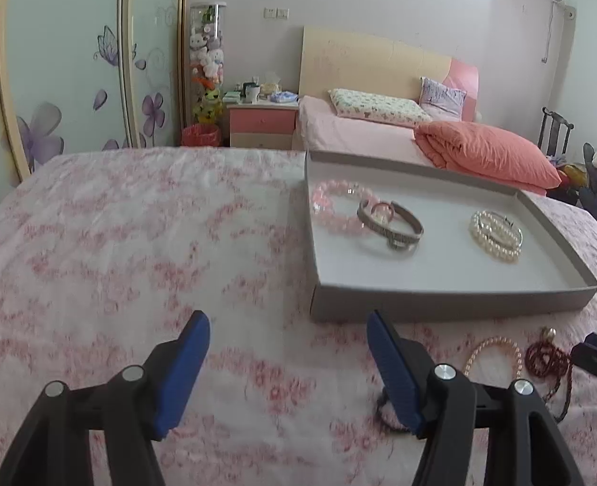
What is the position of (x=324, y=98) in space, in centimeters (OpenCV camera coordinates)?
(19.6, -106.8, 197.0)

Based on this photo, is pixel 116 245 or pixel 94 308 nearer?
pixel 94 308

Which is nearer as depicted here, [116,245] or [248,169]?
[116,245]

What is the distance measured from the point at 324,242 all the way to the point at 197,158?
0.229 m

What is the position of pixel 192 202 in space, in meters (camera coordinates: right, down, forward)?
(-0.108, -0.041, 0.281)

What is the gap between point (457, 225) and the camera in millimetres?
296

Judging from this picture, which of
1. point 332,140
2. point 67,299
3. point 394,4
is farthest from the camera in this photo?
point 394,4

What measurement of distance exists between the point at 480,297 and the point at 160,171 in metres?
0.361

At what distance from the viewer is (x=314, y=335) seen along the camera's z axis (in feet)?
0.584

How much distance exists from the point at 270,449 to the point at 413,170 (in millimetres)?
331

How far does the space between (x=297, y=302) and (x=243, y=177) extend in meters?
0.189

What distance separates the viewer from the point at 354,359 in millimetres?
166

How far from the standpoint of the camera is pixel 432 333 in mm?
184

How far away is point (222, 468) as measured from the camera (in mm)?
107

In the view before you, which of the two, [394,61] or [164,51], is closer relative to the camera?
[164,51]

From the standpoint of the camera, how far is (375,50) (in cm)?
175.6

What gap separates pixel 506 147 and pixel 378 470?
142.0 centimetres

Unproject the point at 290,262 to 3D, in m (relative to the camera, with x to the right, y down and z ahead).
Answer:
(-0.006, 0.015, 0.228)

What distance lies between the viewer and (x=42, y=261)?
0.189m

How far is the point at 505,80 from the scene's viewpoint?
1871 mm

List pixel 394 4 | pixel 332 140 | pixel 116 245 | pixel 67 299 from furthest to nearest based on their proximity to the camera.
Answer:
1. pixel 394 4
2. pixel 332 140
3. pixel 116 245
4. pixel 67 299

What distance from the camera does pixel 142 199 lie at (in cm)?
27.9

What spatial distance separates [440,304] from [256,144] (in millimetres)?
1908
